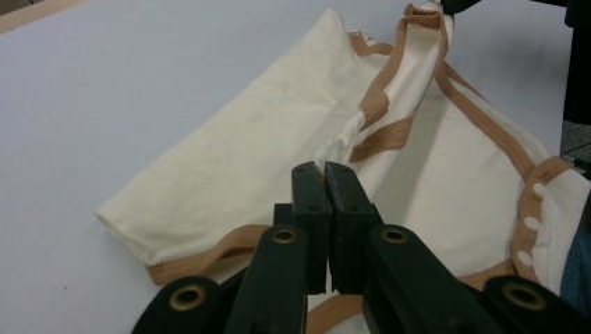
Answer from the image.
closer to viewer the point at (279, 75) vs the point at (439, 191): The point at (439, 191).
farthest of the point at (528, 212) and the point at (520, 120): The point at (520, 120).
sensor-to-point at (208, 209) distance: 7in.
distance from camera to the point at (573, 148): 43in.
estimated depth of the point at (290, 235): 3in.
d(the point at (208, 209), the point at (528, 212)): 8in.
